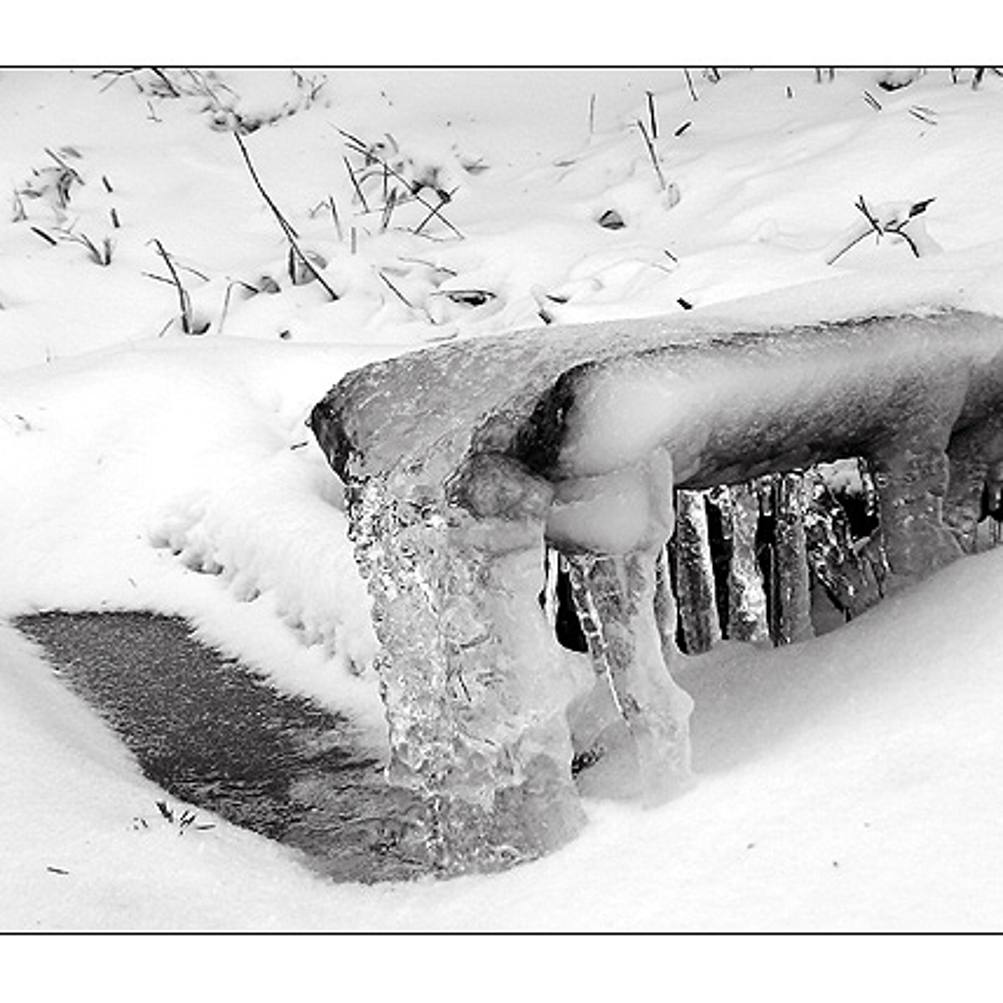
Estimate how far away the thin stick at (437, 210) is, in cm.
478.5
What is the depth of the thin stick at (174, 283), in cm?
444.1
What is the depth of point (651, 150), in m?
4.61
